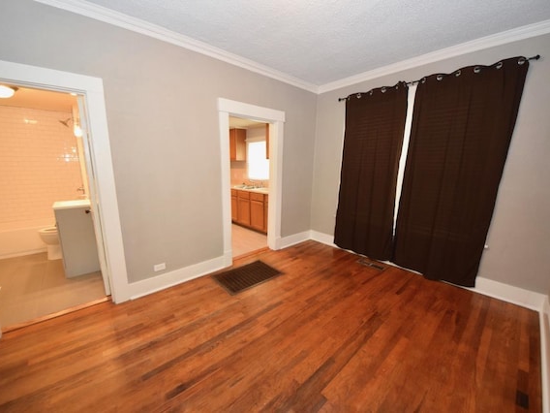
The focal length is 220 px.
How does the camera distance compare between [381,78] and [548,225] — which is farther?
[381,78]

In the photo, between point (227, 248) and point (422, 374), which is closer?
point (422, 374)

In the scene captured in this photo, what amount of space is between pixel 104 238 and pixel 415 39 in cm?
371

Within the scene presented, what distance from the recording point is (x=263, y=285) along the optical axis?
2.59 meters

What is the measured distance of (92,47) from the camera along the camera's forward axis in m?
1.78

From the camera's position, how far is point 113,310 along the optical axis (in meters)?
2.09

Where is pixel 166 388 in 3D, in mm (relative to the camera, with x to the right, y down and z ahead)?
(-704, 1168, 1380)

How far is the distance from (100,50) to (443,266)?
4134 mm

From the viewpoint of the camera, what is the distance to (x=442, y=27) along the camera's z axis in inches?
79.1

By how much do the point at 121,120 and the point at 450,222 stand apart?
3.62m

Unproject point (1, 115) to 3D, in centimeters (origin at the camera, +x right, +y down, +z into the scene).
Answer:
(-437, -144, 339)

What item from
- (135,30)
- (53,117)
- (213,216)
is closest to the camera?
(135,30)

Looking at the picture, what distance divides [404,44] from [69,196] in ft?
18.6

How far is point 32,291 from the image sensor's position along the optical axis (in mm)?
2371

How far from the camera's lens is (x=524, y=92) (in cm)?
208

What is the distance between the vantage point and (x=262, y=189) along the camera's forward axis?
467 centimetres

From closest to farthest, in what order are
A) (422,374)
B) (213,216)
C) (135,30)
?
(422,374)
(135,30)
(213,216)

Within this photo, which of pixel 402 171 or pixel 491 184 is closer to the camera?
pixel 491 184

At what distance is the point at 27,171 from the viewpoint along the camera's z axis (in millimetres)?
3624

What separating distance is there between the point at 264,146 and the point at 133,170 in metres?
3.55

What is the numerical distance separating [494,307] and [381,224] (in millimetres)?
1374

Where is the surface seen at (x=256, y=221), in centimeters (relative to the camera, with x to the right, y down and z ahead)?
(-41, 32, 455)

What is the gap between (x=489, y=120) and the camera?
221 cm
